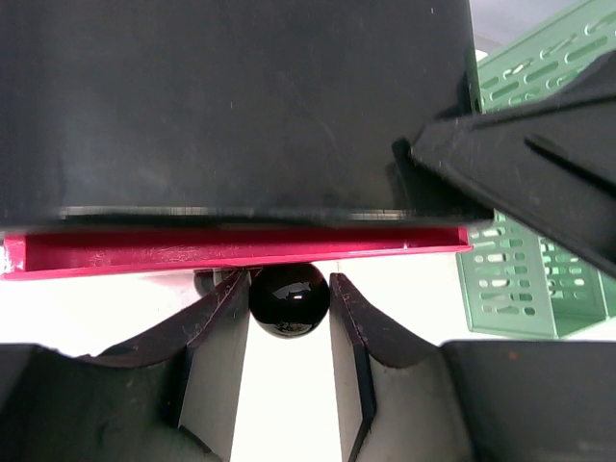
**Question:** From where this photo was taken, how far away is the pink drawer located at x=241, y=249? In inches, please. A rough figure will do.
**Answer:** 5 in

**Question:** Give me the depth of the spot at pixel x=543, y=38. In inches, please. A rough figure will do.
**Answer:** 11 in

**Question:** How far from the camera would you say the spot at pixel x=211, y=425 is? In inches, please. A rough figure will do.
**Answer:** 3 in

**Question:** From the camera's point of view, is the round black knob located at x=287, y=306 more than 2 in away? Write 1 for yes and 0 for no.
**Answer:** 1

